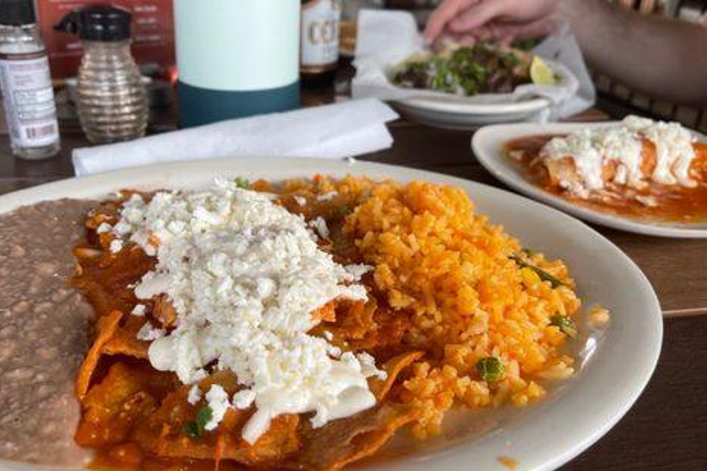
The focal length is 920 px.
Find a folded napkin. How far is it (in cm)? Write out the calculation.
Location: (256, 139)
Endpoints: (73, 160), (396, 115)
Size in pixels = sqrt((396 - 73)^2 + (160 - 115)^2) = 326 px
Physical size: about 21.1 cm
Distance from the camera = focal length * physical size / size in pixels = 920 * 21.1 / 326 = 59.5 cm
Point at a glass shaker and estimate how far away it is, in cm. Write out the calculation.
Location: (107, 75)
Endpoints: (95, 5), (119, 139)
Size in pixels = sqrt((119 - 95)^2 + (139 - 5)^2) = 136 px
Physical size: about 8.8 cm
Distance from the camera = focal length * physical size / size in pixels = 920 * 8.8 / 136 = 59.5 cm
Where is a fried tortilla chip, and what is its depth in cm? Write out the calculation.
Location: (349, 439)
Endpoints: (291, 468), (409, 409)
Size in pixels = sqrt((409 - 291)^2 + (468 - 409)^2) = 132 px
Physical size: about 5.3 cm
Distance from the camera = focal length * physical size / size in pixels = 920 * 5.3 / 132 = 36.9 cm
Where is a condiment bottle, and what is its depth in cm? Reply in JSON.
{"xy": [23, 69], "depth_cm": 54.9}
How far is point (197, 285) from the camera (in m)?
0.412
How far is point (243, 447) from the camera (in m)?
0.368
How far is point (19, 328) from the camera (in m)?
0.406
